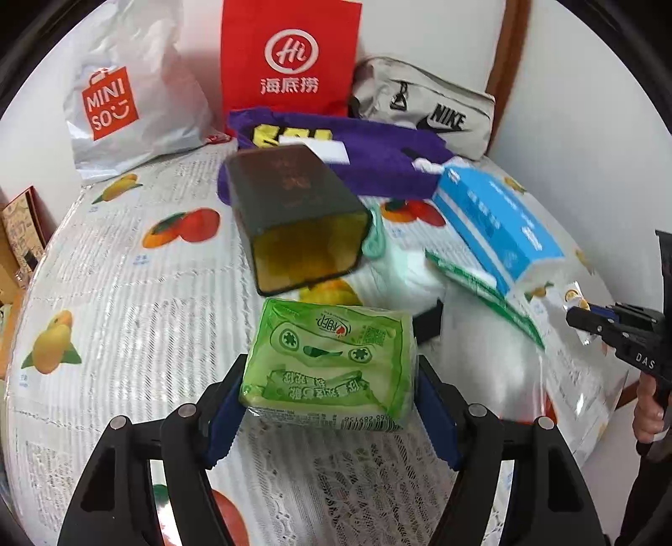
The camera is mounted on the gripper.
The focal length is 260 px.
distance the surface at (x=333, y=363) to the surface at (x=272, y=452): 6.9 cm
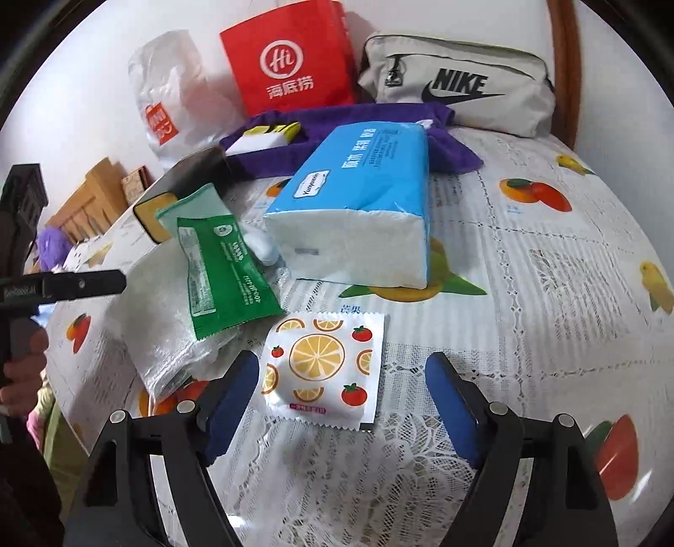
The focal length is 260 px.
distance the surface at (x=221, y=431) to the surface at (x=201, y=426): 0.8 cm
